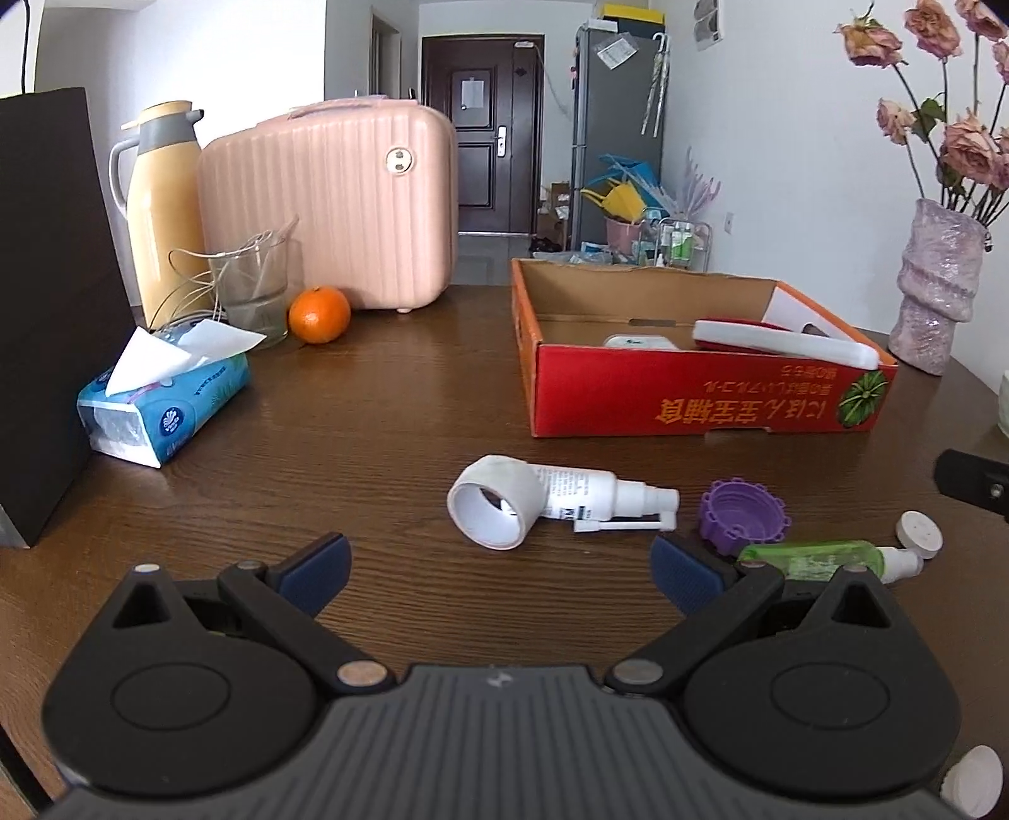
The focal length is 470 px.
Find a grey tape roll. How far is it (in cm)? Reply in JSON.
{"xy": [495, 528], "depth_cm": 24.1}
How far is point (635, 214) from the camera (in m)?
2.295
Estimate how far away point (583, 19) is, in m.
3.200
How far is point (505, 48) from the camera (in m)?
3.481
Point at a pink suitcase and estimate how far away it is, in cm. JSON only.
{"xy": [366, 172], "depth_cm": 42.2}
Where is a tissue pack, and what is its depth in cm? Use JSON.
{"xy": [145, 425], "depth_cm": 26.1}
